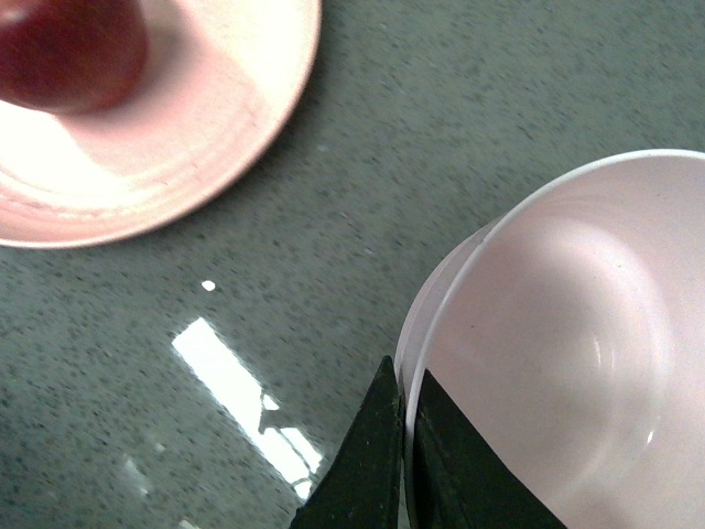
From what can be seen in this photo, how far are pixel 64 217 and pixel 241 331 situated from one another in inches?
3.74

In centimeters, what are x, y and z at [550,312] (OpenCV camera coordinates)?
(6.8, 1.5, 15.2)

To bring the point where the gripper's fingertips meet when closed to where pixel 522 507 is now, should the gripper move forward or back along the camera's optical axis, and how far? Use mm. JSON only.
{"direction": "back", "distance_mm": 40}

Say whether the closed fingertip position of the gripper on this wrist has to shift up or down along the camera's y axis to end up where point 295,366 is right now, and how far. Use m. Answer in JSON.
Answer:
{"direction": "down", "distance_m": 0.020}

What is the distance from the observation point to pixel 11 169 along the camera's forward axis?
20.4 cm

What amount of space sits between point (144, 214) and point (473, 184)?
5.91 inches

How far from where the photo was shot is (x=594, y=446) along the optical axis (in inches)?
5.90

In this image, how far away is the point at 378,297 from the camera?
200 mm

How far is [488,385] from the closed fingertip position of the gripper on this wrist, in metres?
0.063

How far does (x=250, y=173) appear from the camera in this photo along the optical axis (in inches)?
8.33

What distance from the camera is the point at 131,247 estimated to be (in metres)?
0.205

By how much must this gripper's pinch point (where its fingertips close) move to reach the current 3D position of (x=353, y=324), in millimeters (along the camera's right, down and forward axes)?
(-8, 2, 98)

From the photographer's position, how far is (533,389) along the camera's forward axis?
5.93 inches

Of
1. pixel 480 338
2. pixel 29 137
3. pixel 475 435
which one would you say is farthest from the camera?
pixel 29 137

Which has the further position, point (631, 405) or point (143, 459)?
point (143, 459)

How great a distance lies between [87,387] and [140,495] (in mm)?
52

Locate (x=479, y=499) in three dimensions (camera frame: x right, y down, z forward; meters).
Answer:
(0.018, 0.033, 0.062)

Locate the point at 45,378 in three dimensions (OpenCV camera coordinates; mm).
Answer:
(-137, 48, 193)

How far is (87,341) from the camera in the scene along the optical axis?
19.6 cm

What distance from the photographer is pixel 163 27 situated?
0.221 metres

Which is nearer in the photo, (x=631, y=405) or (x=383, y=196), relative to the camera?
(x=631, y=405)

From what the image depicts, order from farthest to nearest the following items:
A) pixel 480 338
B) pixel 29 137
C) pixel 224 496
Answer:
pixel 29 137, pixel 224 496, pixel 480 338

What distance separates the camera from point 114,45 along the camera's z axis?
0.557 ft

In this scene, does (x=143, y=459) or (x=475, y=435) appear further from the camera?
(x=143, y=459)

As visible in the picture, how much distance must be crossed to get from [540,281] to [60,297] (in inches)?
8.09

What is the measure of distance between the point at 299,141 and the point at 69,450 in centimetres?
17.2

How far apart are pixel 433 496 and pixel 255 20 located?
227mm
